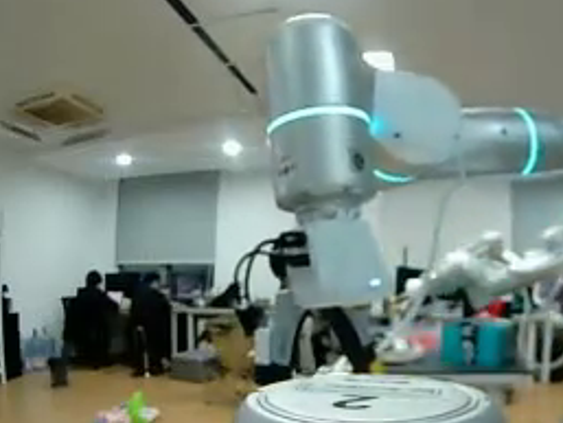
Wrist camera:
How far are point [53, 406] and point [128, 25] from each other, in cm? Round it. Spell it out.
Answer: Two hundred ninety-five centimetres.
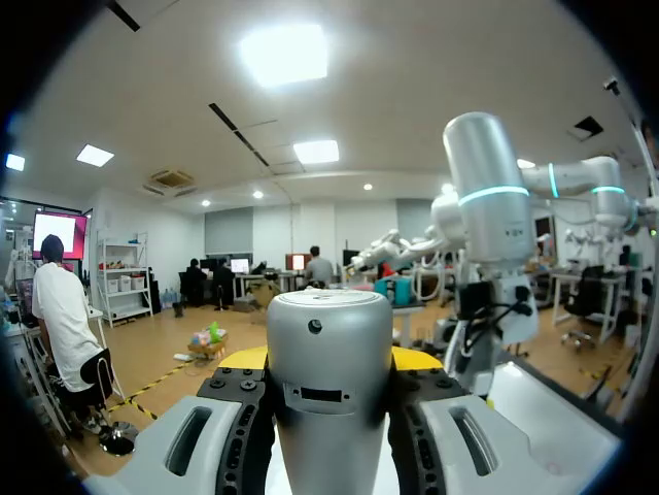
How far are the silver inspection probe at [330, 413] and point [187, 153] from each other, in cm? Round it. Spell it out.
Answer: Three hundred thirty-nine centimetres.
